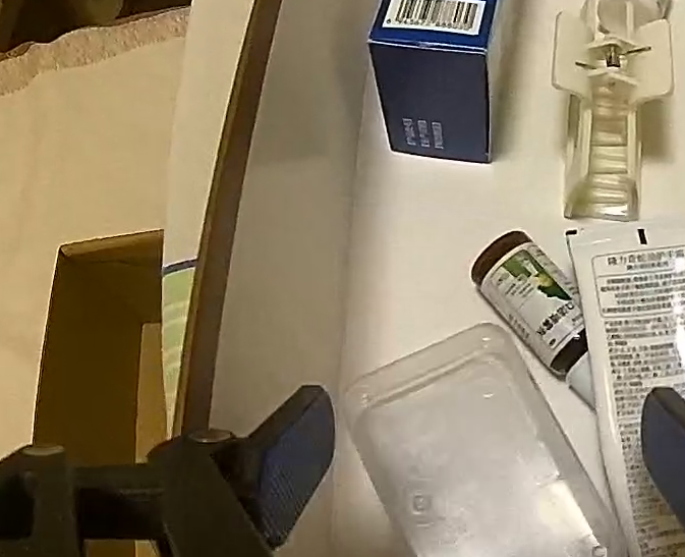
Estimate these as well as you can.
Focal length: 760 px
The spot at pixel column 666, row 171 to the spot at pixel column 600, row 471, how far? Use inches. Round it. Roughly 5 in
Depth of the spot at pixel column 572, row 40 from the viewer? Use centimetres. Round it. Roughly 24 cm
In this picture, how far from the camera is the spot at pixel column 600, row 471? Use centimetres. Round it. Roughly 22 cm
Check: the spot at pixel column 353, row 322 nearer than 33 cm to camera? Yes
